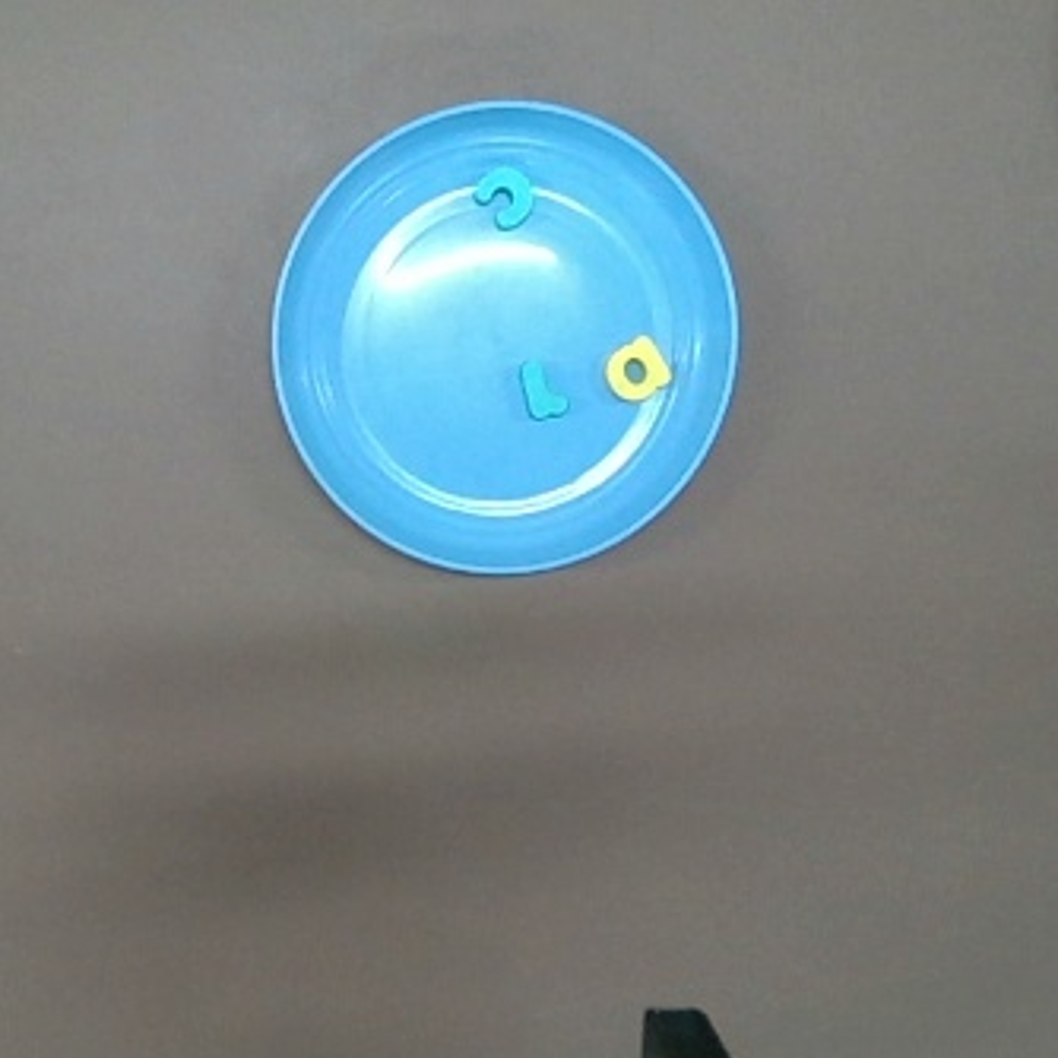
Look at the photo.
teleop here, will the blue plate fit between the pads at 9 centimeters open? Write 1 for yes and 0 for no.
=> 0
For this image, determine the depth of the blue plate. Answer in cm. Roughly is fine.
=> 54 centimeters from the camera.
